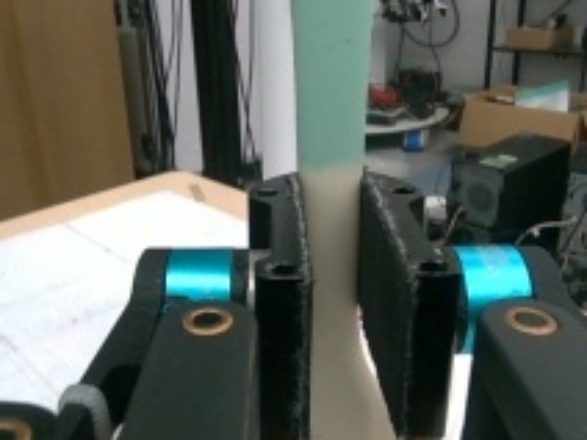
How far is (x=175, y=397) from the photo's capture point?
0.186ft

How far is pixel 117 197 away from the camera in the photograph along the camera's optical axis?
74.9 centimetres

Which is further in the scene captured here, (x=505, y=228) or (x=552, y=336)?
(x=505, y=228)

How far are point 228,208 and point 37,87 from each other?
1521 mm

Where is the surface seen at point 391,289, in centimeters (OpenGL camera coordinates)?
(1.3, -0.9, -8.4)

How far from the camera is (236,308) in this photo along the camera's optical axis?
7.1cm

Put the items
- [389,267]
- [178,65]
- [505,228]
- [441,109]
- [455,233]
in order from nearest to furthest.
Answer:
[389,267]
[178,65]
[505,228]
[455,233]
[441,109]

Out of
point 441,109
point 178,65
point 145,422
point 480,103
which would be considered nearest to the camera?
point 145,422

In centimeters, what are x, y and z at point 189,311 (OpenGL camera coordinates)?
(-1.2, -1.1, -7.0)

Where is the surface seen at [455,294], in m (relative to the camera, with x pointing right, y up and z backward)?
(0.020, -0.009, -0.077)

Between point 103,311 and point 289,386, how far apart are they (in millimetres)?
414

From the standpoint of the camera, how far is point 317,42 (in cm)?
9.2

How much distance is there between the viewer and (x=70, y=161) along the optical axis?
2.063 m

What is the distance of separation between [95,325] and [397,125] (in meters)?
2.694

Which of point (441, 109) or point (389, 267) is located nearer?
point (389, 267)

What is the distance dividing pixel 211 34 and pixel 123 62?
101.0cm

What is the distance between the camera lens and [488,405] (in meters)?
0.072

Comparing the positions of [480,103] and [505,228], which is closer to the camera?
[505,228]

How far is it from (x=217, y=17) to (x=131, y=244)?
0.954m

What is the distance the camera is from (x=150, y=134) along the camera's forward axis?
2341mm

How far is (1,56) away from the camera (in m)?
1.809

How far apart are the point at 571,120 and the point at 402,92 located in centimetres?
109.1

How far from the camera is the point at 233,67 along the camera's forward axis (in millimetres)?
1439
